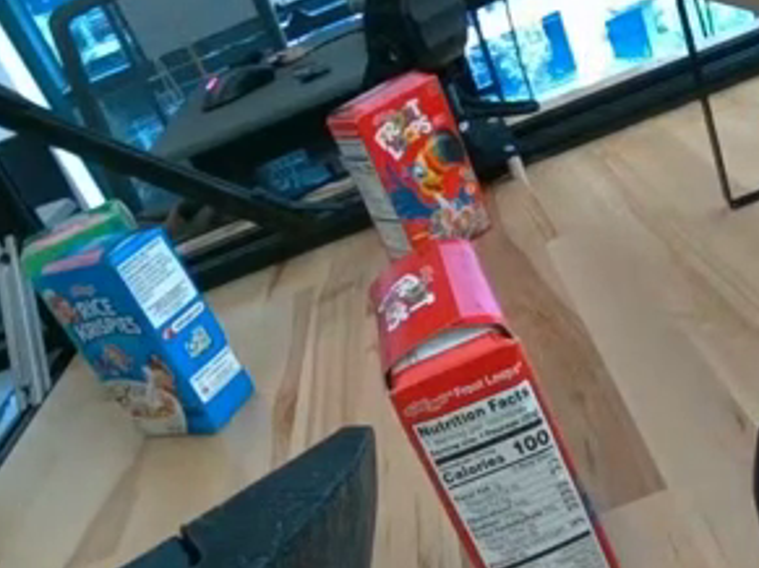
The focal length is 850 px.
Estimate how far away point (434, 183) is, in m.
0.609
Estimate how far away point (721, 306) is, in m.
0.439
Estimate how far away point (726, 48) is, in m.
0.771
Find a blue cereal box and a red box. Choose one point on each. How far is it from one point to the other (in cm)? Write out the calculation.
Blue cereal box: at (118, 290), depth ≈ 46.8 cm
Red box: at (465, 389), depth ≈ 23.5 cm
Offset in the image plane ≈ 20.4 cm
Depth offset = 46.8 - 23.5 = 23.3 cm
Total distance = √(offset in the image plane² + depth offset²) = √(20.4² + 23.3²) = 31.0 cm
